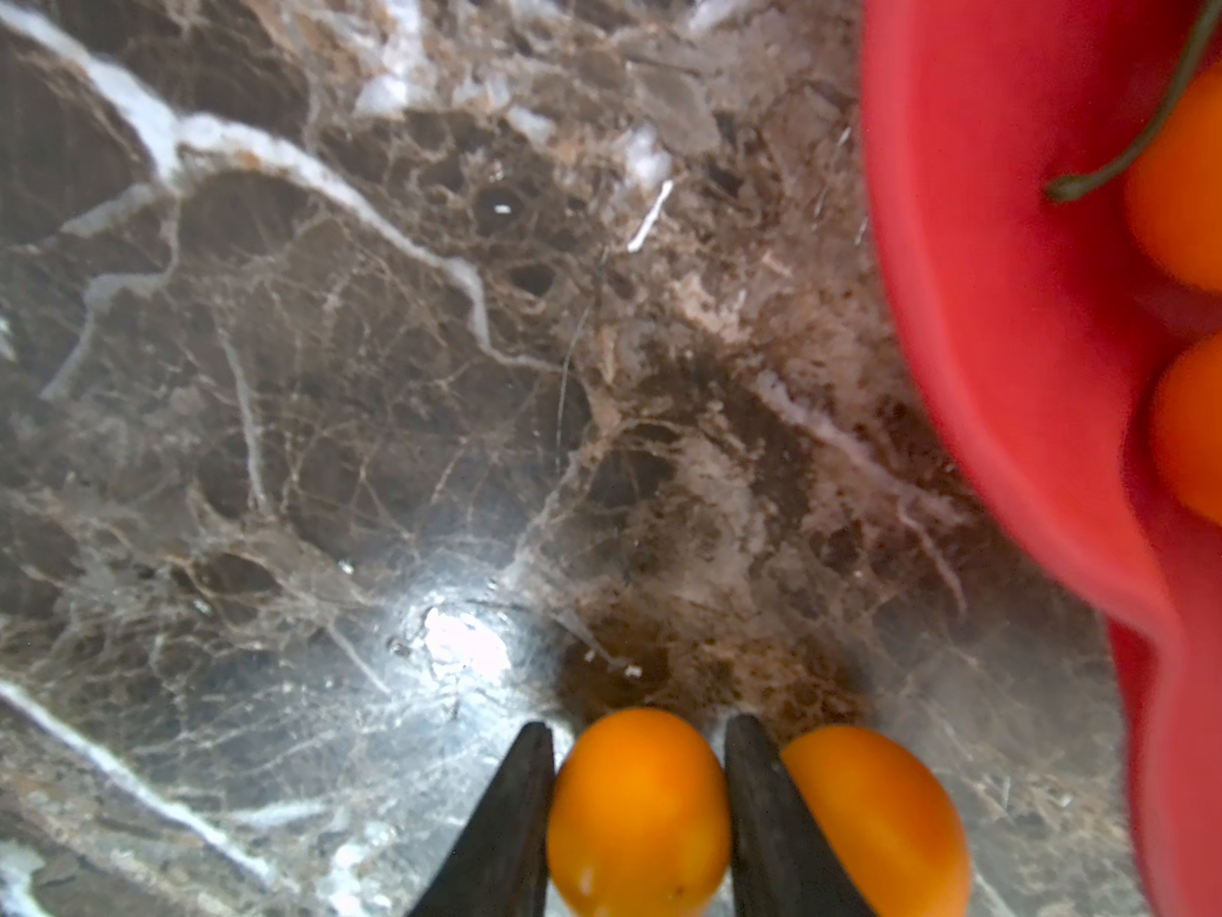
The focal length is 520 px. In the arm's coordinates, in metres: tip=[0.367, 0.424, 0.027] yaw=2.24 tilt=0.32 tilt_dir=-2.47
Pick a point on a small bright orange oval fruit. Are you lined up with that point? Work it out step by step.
Small bright orange oval fruit: pixel (637, 809)
Going straight down, the gripper lands at: (642, 749)
Offset right in the image ≈ 0.000 m
Offset up in the image ≈ 0.003 m
Image right, in the arm's axes = (cos(yaw), sin(yaw)) = (cos(2.24), sin(2.24)) = (-0.620, 0.784)
Image up, in the arm's axes = (-sin(yaw), cos(yaw)) = (-0.784, -0.620)
Move = offset right · image right + offset up · image up = 0.000 · (-0.620, 0.784) + 0.003 · (-0.784, -0.620) = (-0.002, -0.002) m
New position = tip + move = (0.367, 0.424) + (-0.002, -0.002) = (0.365, 0.422) m
Length of the move = √((-0.002)² + (-0.002)²) = 0.003 m
Lined up (within 0.02 m)? 0.003 < 0.02, so yes
